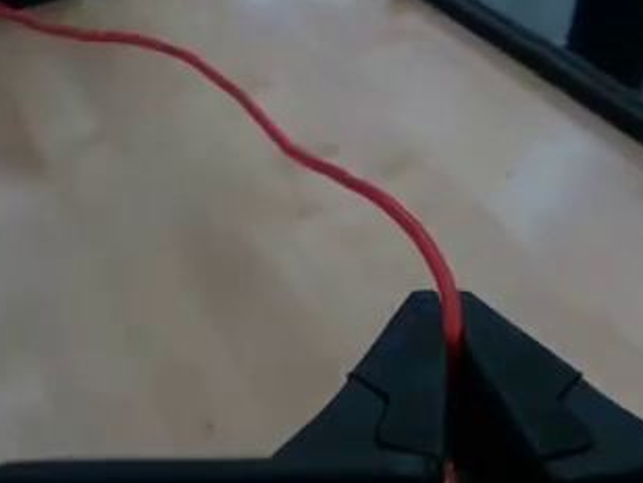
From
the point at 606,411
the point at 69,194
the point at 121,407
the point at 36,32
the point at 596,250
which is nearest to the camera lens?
the point at 606,411

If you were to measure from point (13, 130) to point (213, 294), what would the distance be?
0.23 m

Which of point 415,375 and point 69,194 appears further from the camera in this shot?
point 69,194

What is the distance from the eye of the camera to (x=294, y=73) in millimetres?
531

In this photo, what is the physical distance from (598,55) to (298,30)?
0.67m

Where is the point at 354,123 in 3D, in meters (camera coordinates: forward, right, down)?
(0.482, 0.025, -0.084)

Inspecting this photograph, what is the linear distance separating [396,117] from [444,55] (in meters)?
0.09

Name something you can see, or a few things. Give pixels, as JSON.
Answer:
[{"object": "red-orange cord", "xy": [227, 84]}]

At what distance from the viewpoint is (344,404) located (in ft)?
0.23

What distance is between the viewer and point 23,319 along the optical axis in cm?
38.5

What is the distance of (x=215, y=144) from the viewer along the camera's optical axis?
18.80 inches

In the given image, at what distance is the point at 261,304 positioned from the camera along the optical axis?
378mm

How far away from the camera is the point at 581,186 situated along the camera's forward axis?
41.9 cm

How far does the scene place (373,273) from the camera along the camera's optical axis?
385 millimetres

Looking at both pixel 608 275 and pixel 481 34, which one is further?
pixel 481 34

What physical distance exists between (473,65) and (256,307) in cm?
27.5

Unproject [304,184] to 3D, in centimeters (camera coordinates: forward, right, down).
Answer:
(44.2, -1.0, -3.7)

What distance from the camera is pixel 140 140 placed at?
0.49 meters
